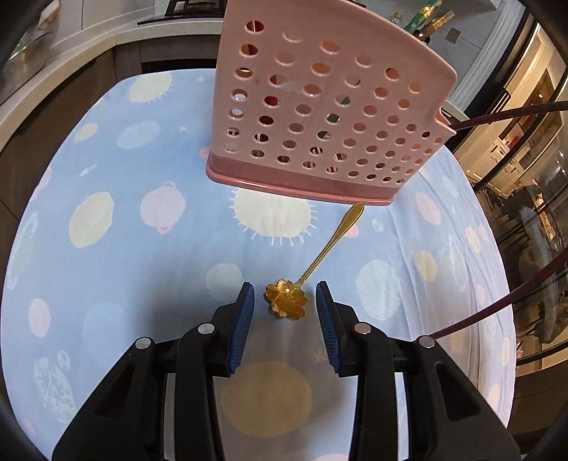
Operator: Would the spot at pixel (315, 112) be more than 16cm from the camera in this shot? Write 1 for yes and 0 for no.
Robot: 0
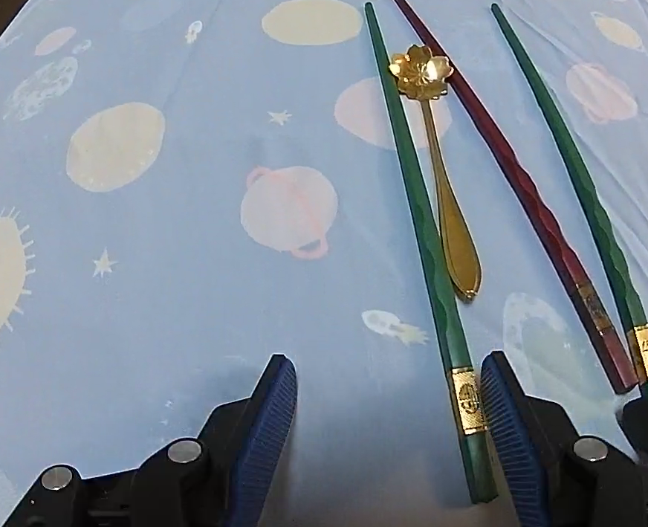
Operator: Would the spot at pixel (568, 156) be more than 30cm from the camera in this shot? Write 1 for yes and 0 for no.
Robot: 0
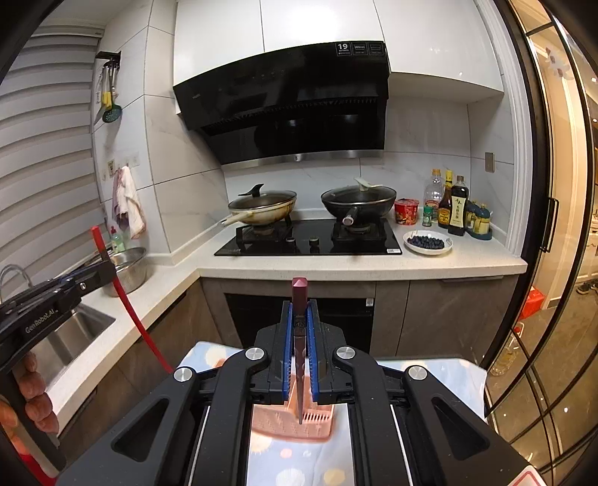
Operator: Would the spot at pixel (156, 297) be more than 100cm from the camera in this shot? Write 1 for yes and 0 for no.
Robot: 0
